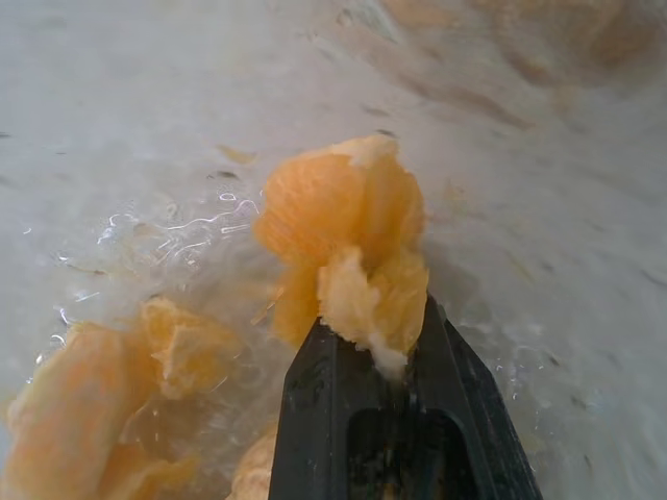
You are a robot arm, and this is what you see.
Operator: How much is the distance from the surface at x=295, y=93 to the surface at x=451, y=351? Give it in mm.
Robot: My estimate is 83 millimeters.
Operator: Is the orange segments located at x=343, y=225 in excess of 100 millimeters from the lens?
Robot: no
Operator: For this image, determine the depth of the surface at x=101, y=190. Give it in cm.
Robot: I'd estimate 11.3 centimeters.
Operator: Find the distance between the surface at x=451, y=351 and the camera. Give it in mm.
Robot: 68 millimeters or so.
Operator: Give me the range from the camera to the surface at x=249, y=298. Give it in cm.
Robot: Roughly 11.1 centimeters.
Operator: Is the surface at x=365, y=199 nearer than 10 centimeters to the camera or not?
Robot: yes
